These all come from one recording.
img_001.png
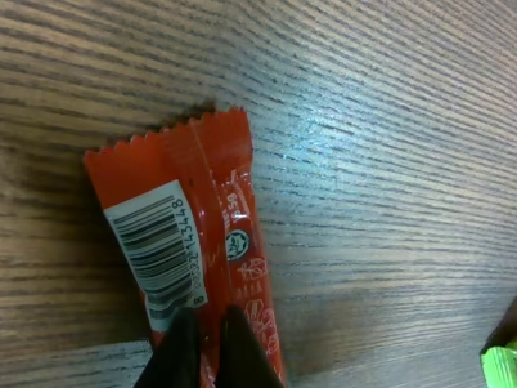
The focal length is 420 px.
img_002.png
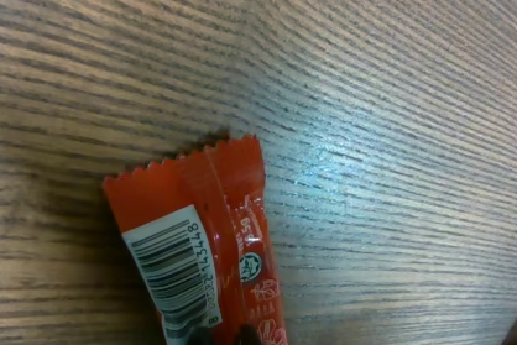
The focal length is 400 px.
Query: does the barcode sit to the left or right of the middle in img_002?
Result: Left
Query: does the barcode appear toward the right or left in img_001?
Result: Left
